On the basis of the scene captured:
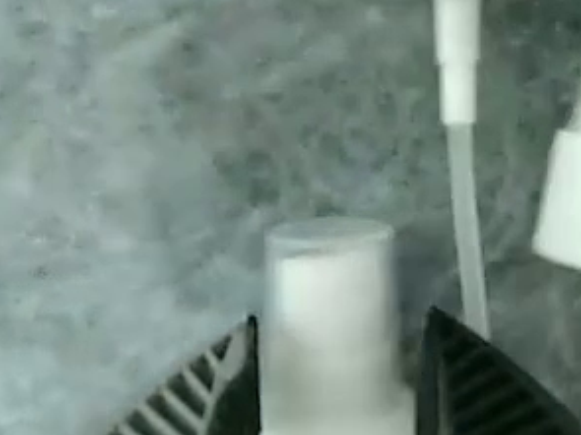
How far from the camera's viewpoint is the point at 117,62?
0.403 feet

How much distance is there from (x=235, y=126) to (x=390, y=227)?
2.5 centimetres

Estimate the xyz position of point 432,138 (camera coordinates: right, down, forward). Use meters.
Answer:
(0.019, -0.011, 0.121)

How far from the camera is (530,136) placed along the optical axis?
0.12 m

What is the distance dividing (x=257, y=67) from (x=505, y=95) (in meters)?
0.03

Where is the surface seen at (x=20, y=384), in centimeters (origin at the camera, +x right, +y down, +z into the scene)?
(-3.9, 2.5, 13.2)

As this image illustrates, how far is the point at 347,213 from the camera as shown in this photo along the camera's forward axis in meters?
0.12

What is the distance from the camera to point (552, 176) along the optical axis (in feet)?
0.38

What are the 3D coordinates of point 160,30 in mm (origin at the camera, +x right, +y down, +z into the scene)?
(-17, -25, 122)

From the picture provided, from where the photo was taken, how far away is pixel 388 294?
11.8 centimetres

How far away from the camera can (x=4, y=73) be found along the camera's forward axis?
0.12 metres

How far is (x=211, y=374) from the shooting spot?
0.12 meters

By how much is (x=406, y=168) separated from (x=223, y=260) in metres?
0.03

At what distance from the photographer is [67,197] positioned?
0.13 meters

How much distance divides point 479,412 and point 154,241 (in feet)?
0.17

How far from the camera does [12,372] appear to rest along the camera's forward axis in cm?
13.2

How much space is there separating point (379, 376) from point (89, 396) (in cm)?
4.5
